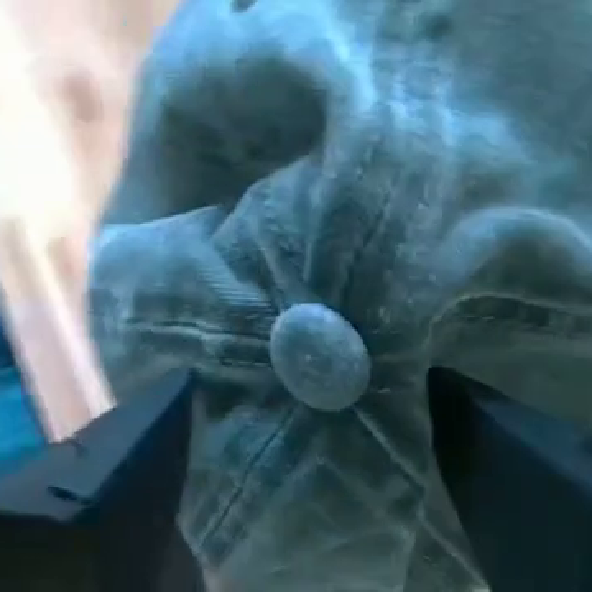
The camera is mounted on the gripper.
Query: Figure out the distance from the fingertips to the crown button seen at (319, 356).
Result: 19 mm.
